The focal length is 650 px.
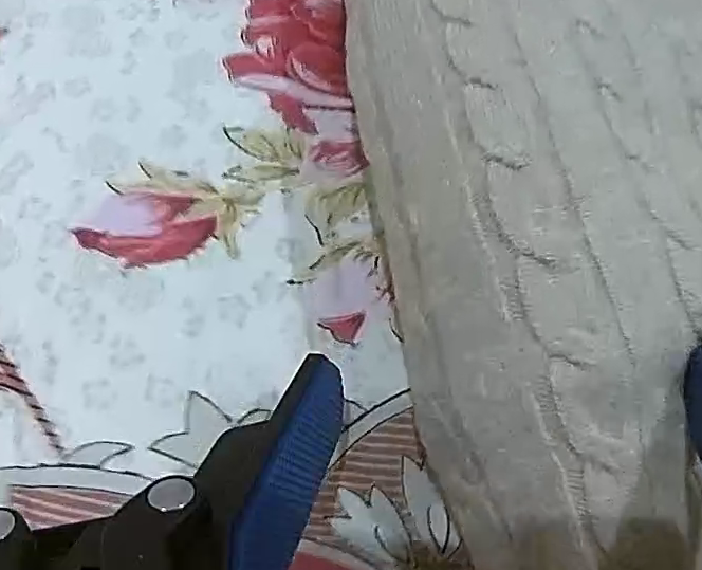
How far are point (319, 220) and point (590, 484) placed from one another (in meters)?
0.096

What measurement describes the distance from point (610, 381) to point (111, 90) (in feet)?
0.491

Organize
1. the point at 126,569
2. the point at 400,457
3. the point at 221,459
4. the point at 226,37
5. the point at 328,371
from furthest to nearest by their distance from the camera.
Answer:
the point at 226,37 > the point at 400,457 > the point at 328,371 > the point at 221,459 > the point at 126,569

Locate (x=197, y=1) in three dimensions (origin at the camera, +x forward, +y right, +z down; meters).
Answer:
(0.193, -0.053, -0.087)

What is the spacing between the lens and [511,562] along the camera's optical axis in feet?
0.319

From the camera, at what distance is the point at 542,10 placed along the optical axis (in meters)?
0.138

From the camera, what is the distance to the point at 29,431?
127mm

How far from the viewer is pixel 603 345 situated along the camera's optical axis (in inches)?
3.93

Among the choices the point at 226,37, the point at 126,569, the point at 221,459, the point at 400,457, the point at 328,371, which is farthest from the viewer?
the point at 226,37

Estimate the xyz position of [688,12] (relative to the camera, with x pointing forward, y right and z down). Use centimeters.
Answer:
(16.7, 10.1, -8.3)

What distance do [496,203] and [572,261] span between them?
17 mm

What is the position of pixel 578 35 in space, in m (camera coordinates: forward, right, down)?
(0.137, 0.052, -0.058)

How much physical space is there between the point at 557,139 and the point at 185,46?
12.0 centimetres

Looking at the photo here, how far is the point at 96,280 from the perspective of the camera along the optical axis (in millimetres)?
146

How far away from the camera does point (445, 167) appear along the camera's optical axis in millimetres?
119

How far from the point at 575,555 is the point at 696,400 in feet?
0.107

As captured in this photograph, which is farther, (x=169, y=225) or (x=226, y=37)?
(x=226, y=37)

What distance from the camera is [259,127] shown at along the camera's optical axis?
0.175 meters

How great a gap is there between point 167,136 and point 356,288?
6.5 centimetres

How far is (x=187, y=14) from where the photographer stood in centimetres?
18.9

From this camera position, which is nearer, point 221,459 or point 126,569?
point 126,569

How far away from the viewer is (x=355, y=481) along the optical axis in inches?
5.30
